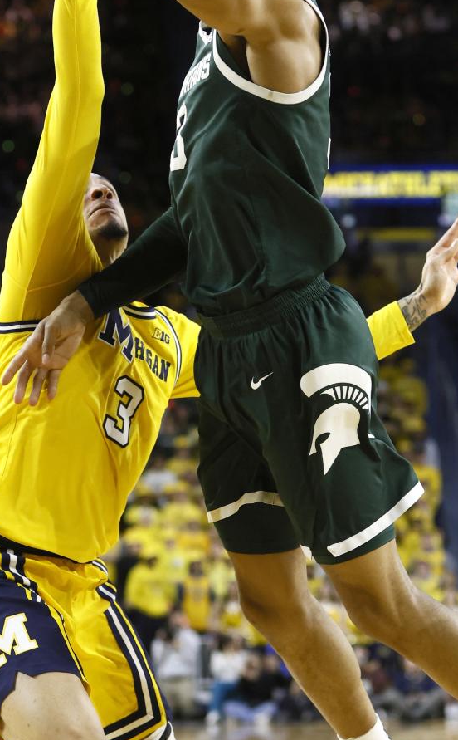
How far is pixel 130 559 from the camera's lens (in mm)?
13661

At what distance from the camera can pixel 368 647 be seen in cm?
1345

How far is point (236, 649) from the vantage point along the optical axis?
13.1 m

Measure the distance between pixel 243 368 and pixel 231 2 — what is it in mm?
966

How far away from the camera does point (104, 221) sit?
14.9 feet

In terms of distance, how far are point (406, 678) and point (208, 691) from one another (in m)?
1.79

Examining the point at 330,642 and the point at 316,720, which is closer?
the point at 330,642

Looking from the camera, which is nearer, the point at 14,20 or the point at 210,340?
the point at 210,340

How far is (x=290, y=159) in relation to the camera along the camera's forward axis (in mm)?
3802

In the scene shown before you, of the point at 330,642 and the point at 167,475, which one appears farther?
the point at 167,475

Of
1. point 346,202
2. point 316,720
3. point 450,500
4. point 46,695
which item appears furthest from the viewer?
point 346,202

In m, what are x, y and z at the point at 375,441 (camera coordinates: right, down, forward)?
(0.38, 0.19, 3.82)

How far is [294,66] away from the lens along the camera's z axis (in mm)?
3715

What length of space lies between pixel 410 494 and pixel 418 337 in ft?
46.0

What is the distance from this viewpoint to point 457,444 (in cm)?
1621

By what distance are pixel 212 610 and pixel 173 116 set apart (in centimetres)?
978

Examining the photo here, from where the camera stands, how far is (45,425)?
13.5 feet

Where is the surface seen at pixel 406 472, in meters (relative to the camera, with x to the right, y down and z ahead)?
(0.47, 0.27, 3.90)

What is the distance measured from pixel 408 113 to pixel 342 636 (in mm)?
17747

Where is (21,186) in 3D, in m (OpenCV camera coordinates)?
(-2.70, -2.38, 18.97)

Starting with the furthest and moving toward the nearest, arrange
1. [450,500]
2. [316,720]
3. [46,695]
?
[450,500] > [316,720] > [46,695]

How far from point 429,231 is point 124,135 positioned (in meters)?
4.49

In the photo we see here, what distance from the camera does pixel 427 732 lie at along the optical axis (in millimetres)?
12224
